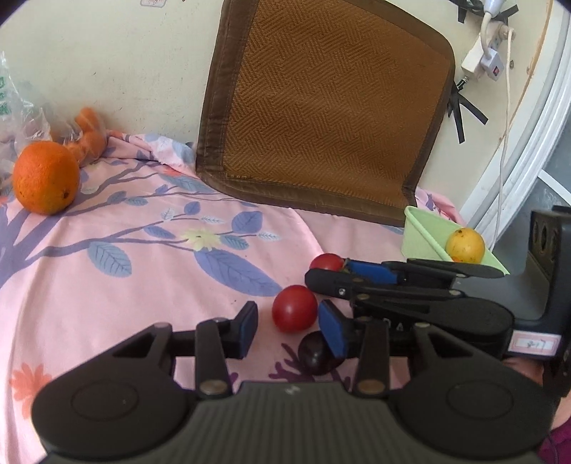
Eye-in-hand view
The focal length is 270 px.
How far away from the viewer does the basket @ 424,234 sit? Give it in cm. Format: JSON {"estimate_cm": 26.9}
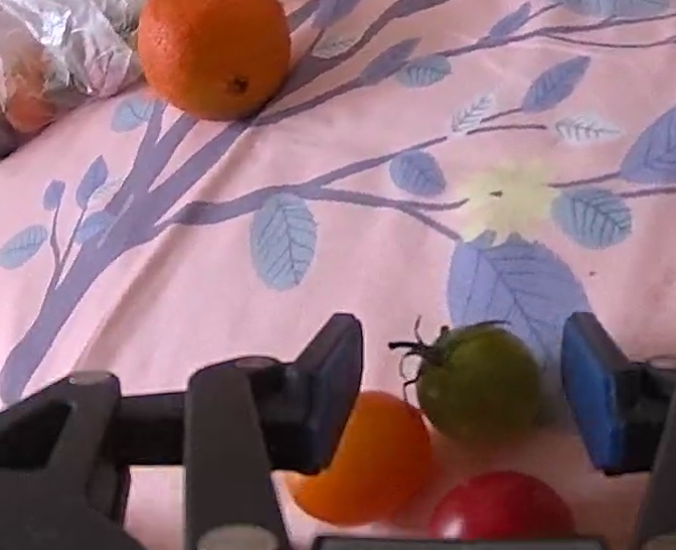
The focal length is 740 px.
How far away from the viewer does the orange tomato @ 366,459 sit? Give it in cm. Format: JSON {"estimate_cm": 16.3}
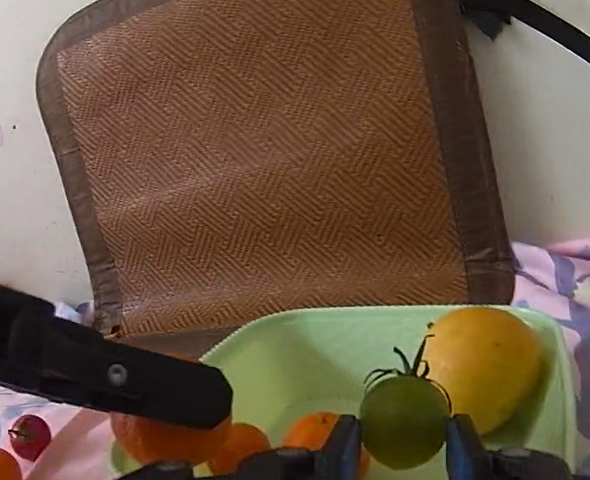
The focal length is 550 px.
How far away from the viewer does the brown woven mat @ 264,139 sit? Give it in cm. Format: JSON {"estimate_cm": 44.1}
